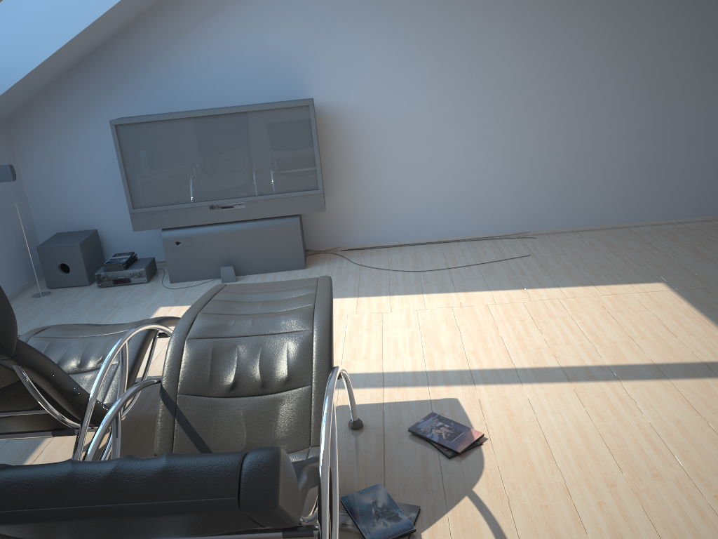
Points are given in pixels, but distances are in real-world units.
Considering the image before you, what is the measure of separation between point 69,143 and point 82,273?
3.98 ft

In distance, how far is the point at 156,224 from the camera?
541 centimetres

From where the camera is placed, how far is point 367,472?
2.77 meters

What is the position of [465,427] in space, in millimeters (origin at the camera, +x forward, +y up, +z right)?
(2977, -754, 509)

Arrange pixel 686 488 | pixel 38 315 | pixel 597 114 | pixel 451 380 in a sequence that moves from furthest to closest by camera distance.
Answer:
pixel 597 114 > pixel 38 315 > pixel 451 380 > pixel 686 488

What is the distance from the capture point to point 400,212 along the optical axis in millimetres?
5860

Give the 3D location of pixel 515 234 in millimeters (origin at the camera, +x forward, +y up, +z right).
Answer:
(5901, 329, 1487)

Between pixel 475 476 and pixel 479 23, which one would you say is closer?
pixel 475 476

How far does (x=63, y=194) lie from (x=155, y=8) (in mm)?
1935

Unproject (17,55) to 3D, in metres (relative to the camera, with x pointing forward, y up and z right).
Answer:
(4.84, 1.67, -2.66)

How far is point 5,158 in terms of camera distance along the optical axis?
563 cm

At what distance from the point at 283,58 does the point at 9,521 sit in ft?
15.7

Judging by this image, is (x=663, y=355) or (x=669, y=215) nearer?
(x=663, y=355)

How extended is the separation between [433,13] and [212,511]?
491 centimetres

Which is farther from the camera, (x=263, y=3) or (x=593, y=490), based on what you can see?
(x=263, y=3)

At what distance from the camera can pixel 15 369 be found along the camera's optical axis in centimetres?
210

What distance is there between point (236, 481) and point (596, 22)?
523cm

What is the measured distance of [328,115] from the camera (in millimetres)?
5591

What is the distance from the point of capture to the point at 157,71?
5514 millimetres

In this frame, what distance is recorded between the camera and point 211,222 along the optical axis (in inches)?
214

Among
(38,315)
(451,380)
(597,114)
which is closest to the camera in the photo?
(451,380)

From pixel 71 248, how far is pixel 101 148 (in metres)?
0.96

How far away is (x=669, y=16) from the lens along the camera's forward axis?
5243mm
